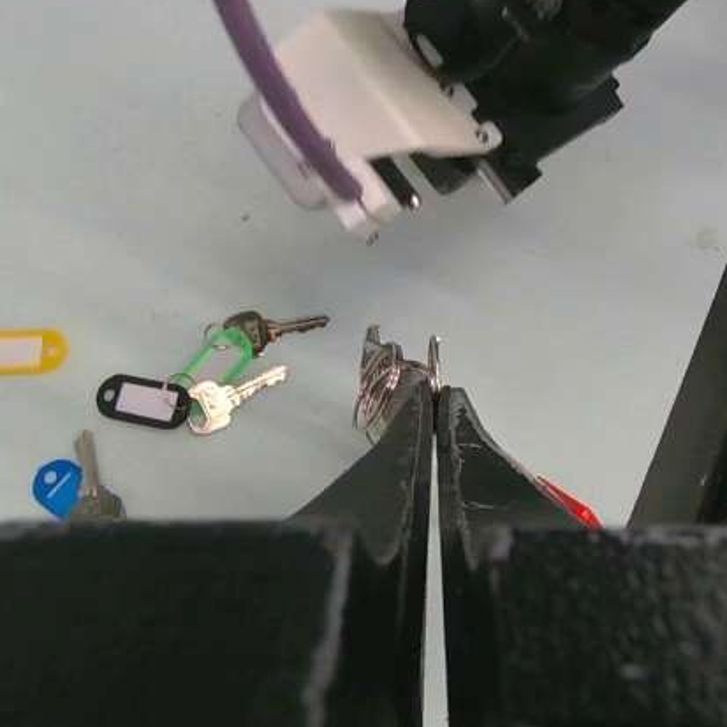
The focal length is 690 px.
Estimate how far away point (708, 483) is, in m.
0.341
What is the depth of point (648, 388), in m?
0.356
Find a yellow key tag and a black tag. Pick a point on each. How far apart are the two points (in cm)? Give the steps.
Yellow key tag: at (27, 351), depth ≈ 33.4 cm
Black tag: at (152, 403), depth ≈ 32.7 cm
Gap across the image ≈ 7.0 cm
Depth gap = 33.4 - 32.7 = 0.7 cm
Total distance = √(gap across the image² + depth gap²) = √(7.0² + 0.7²) = 7.0 cm
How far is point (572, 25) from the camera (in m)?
0.220
